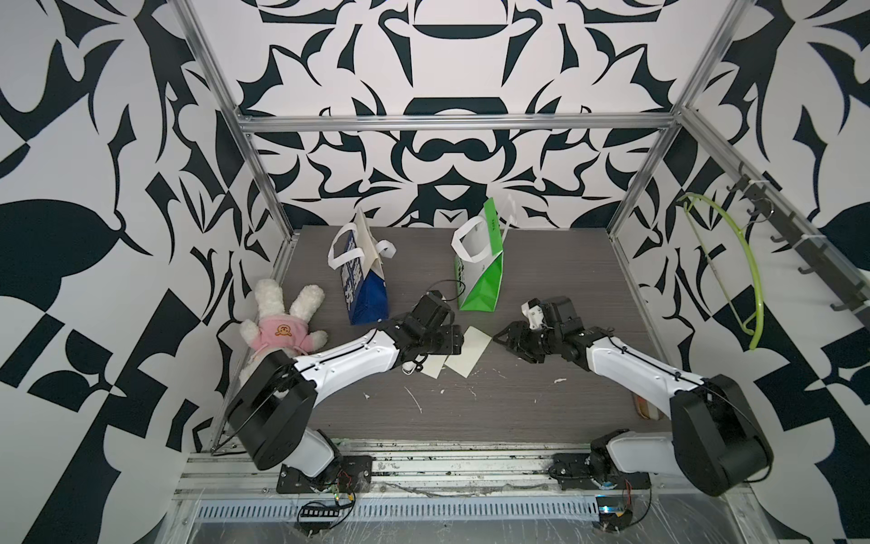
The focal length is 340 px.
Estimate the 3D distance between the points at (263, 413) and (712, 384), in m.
0.596
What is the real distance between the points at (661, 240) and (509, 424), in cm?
70.0
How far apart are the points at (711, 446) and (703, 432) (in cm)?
1.8
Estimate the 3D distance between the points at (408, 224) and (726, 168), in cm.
89.3
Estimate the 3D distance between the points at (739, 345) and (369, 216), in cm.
107.7
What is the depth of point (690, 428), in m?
0.432
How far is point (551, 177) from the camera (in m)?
1.111
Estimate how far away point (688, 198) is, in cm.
90.9
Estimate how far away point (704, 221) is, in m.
0.858
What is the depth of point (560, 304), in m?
0.701
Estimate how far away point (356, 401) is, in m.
0.863
